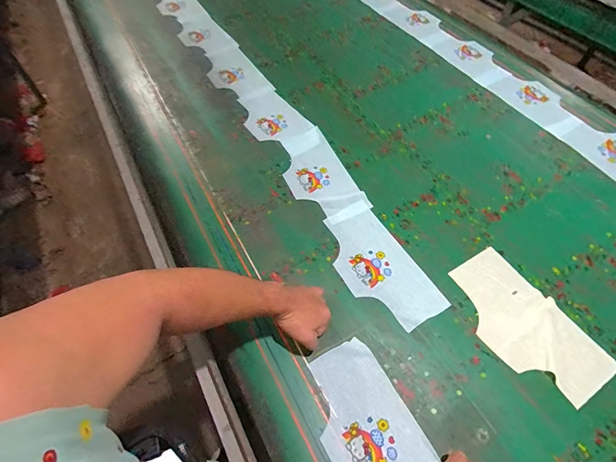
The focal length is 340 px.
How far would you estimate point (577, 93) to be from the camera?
1.017 meters

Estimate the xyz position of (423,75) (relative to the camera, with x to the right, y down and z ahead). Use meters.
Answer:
(0.360, -0.486, 1.069)

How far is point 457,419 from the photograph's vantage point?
0.582 meters

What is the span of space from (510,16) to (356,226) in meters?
1.487

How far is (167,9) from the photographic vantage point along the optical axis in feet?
4.097

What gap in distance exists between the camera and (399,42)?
3.733 feet

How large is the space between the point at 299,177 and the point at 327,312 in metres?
0.376

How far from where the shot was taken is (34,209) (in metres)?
1.827

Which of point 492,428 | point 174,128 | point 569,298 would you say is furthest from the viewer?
point 174,128

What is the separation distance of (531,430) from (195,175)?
880mm

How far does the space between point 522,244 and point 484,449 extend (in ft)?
1.377

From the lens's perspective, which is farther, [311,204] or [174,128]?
[174,128]

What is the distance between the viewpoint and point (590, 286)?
69.4cm

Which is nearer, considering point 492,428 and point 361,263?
point 492,428

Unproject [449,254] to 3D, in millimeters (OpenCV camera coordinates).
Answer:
(308, 50, 745)

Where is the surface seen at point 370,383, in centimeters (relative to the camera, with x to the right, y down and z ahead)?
(11.2, 27.1, 60.8)

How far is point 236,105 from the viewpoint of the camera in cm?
100.5

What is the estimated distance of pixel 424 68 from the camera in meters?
1.085

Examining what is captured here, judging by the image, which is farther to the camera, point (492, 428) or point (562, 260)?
point (562, 260)

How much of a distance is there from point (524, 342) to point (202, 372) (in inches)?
23.56

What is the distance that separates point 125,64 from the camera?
1.080m

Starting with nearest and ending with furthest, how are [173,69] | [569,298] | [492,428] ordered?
[492,428]
[569,298]
[173,69]

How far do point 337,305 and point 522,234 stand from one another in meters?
0.448
